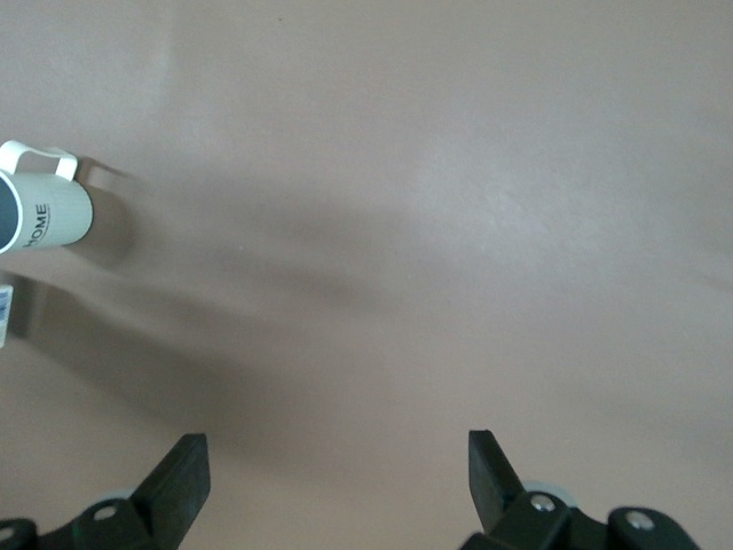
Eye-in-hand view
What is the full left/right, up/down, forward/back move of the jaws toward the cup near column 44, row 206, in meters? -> 0.298 metres to the left, 0.096 metres up, 0.273 metres forward
